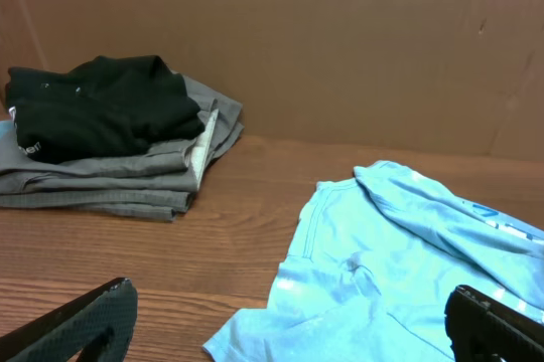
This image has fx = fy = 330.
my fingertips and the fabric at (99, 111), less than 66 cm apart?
yes
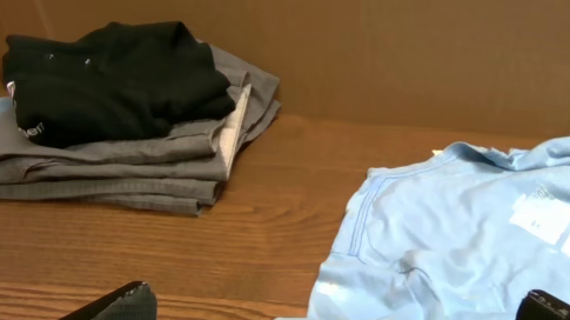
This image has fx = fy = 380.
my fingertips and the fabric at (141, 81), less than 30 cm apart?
no
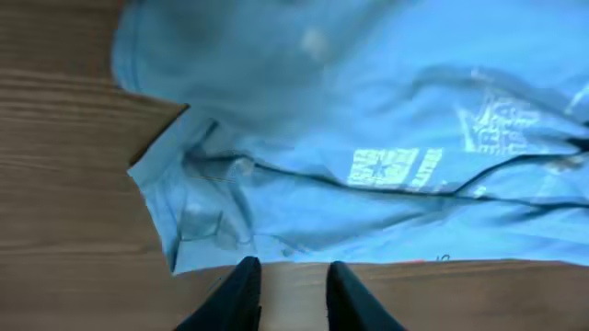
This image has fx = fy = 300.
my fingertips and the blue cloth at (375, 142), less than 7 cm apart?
no
